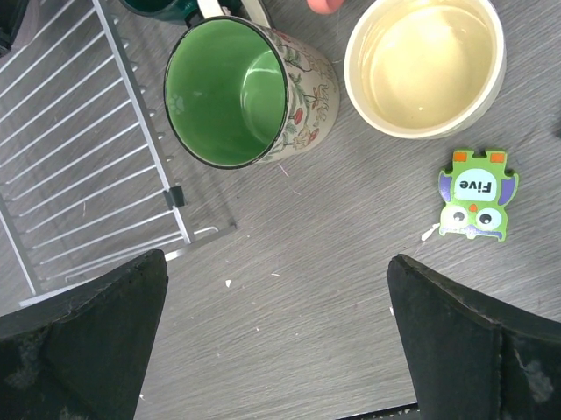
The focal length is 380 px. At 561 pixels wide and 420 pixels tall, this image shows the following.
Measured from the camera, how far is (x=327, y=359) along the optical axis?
405mm

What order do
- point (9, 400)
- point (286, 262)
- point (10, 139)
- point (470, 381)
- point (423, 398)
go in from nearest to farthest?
point (9, 400)
point (470, 381)
point (423, 398)
point (286, 262)
point (10, 139)

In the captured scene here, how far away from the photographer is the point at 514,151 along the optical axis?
0.935ft

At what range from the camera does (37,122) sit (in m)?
0.52

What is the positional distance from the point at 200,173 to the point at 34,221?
0.34 m

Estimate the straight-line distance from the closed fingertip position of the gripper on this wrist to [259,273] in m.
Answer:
0.27

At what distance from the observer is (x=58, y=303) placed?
9.2 cm

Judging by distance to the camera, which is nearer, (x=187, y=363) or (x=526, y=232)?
(x=526, y=232)

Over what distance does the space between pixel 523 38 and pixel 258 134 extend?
0.22 meters

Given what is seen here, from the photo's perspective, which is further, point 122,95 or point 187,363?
point 187,363

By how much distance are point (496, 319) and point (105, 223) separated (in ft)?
1.69

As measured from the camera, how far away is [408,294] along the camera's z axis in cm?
12.4

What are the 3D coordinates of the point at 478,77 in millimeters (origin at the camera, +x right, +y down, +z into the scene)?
(148, -100, 282)

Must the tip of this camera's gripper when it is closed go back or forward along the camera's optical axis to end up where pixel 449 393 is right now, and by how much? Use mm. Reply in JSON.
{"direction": "back", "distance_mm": 54}

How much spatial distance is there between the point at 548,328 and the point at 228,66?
305 millimetres

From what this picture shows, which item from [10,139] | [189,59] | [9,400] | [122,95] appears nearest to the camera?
[9,400]

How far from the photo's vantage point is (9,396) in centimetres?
6.3

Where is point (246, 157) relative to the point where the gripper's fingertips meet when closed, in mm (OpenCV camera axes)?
(-25, -60, 146)

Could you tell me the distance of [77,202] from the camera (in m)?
0.53

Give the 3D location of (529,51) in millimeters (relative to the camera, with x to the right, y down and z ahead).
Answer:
(177, -113, 267)

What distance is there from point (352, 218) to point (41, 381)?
306mm

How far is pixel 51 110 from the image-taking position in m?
0.51

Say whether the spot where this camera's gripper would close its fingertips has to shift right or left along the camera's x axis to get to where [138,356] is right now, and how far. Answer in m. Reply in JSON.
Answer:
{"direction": "left", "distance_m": 0.043}

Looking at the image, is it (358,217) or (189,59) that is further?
(358,217)

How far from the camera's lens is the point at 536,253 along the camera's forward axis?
0.29 m

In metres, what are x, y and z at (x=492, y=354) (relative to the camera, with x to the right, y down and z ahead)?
(0.043, 0.029, 0.076)

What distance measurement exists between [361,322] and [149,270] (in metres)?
0.29
